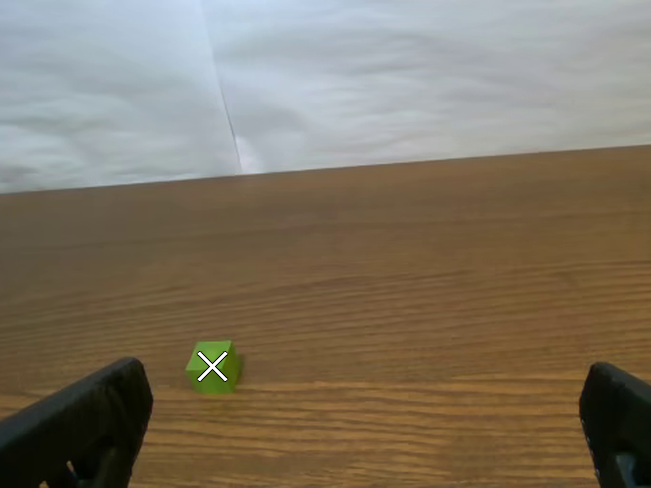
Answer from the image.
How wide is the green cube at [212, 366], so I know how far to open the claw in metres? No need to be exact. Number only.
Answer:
0.04
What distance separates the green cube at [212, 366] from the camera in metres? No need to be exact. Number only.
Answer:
0.30
